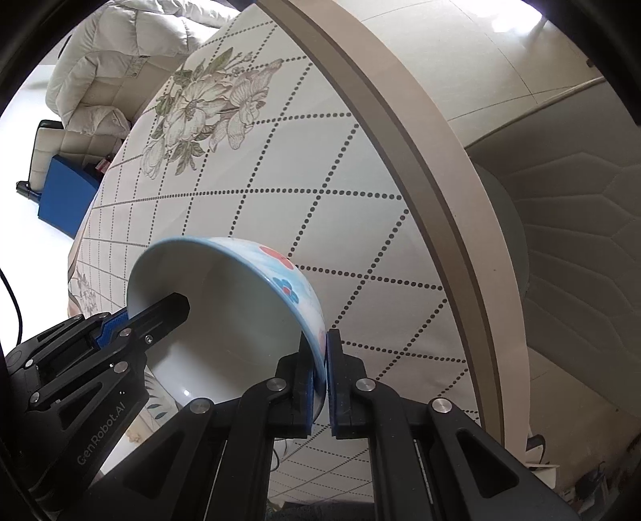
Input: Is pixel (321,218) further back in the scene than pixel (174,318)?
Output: Yep
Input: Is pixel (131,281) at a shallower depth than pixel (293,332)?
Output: Yep
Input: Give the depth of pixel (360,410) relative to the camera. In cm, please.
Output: Maybe 6.9cm.
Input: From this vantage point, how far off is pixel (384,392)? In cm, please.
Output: Estimated at 7.2cm.
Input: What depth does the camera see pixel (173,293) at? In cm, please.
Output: About 13.3cm from the camera.
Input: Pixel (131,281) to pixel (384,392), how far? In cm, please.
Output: About 13.3cm.
